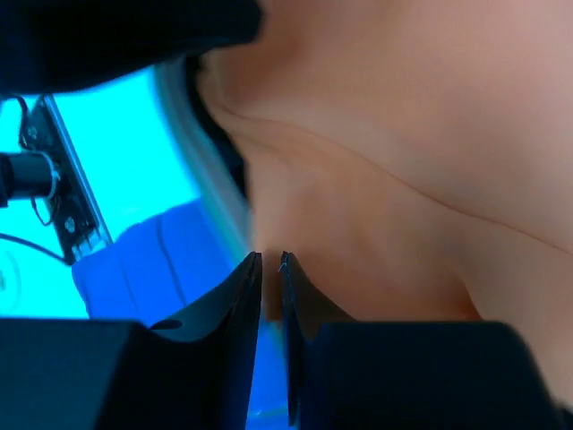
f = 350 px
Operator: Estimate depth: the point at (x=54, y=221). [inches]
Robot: Estimated at 20 inches.
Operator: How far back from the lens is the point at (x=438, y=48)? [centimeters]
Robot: Depth: 15 centimeters.
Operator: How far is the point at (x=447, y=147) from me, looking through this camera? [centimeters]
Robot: Estimated at 15 centimeters.
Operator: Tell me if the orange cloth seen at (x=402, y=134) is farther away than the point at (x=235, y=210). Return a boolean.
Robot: False
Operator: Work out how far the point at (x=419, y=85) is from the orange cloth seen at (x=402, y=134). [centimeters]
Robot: Looks like 2 centimeters.
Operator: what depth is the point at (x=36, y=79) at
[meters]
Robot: The point at (x=36, y=79) sits about 0.08 meters away.
